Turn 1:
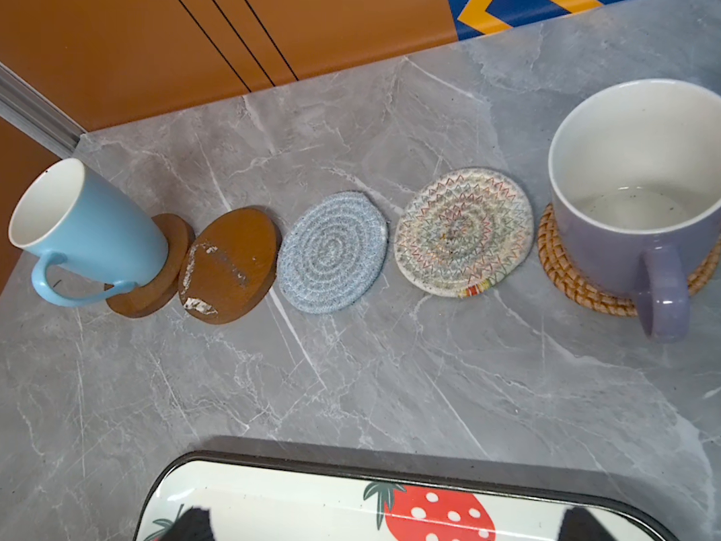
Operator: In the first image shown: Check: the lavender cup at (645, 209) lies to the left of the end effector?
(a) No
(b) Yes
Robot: (a) No
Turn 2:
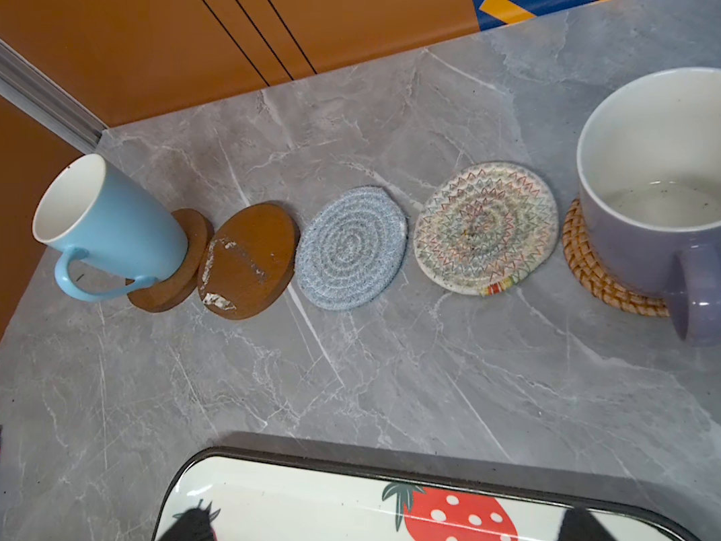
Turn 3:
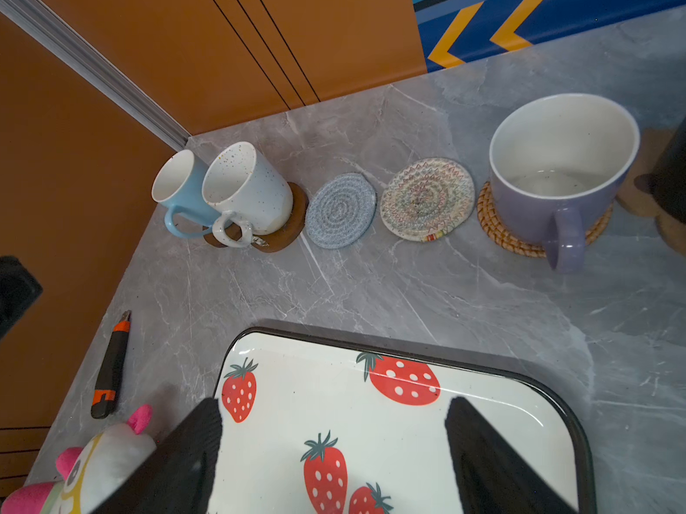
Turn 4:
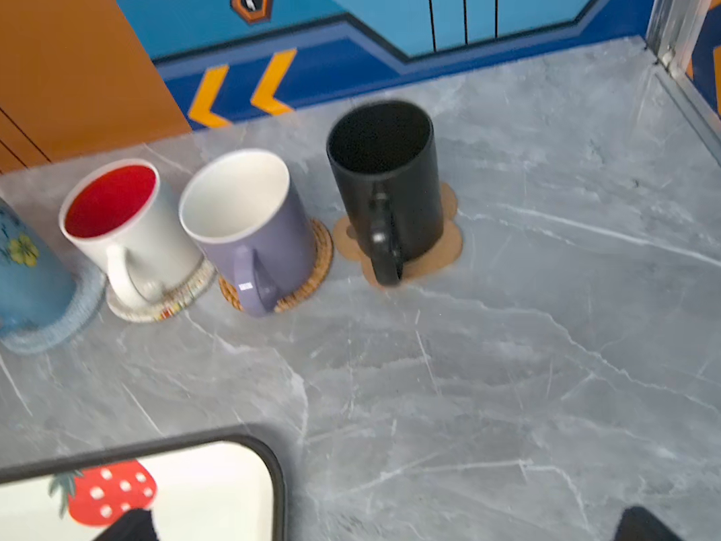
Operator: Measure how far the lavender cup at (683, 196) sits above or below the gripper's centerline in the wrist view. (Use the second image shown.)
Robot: up: 0.1 cm
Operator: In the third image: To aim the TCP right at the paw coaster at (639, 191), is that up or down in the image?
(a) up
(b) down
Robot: (a) up
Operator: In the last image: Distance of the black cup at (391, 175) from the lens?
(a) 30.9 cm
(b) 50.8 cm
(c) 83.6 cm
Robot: (a) 30.9 cm
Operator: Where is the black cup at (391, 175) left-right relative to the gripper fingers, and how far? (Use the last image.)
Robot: right: 0.4 cm
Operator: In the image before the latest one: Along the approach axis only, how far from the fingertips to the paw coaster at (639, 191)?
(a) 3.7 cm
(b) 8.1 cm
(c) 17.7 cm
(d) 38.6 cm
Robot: (c) 17.7 cm
